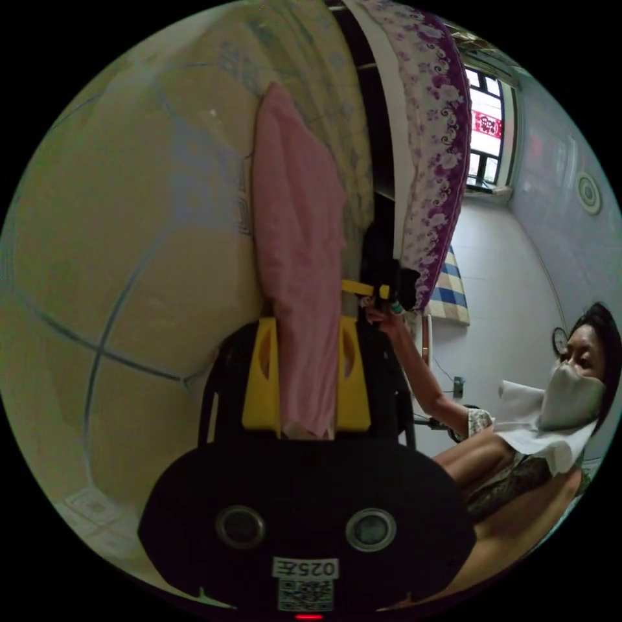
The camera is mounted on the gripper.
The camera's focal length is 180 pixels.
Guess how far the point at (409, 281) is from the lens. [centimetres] 117.3 centimetres.
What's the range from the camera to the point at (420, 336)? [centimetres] 127.4 centimetres.
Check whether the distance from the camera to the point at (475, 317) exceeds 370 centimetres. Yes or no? No.
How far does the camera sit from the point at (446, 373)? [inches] 57.2 inches.
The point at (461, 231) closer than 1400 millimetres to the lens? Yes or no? No.
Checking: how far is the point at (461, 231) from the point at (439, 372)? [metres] 2.354 metres.
